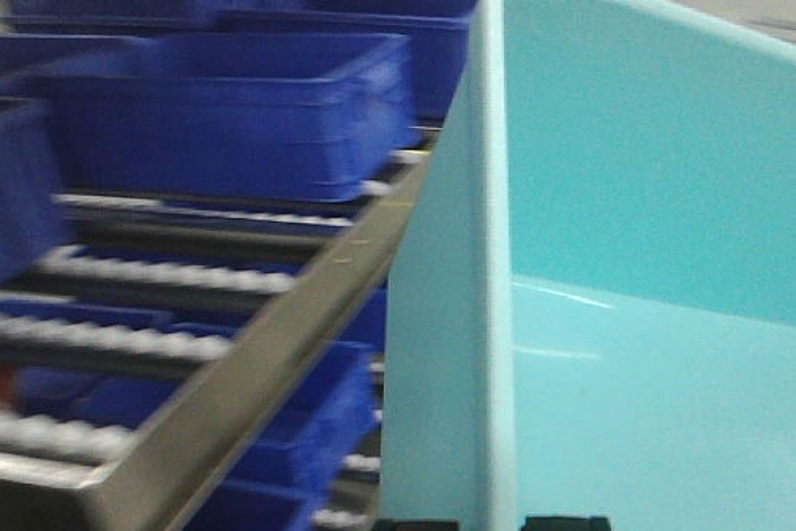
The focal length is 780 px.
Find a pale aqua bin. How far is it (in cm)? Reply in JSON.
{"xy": [697, 277], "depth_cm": 27.0}
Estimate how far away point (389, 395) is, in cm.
23.5
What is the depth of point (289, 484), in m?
1.134
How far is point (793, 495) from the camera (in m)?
0.253
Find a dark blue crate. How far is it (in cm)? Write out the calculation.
Pixel: (294, 117)
Endpoints: (55, 115), (411, 118)
Apparent span = sqrt((411 - 55)^2 + (118 - 115)^2) = 356 px
Real span: about 44.1 cm
Depth = focal length * real span / apparent span = 780 * 44.1 / 356 = 96.6 cm
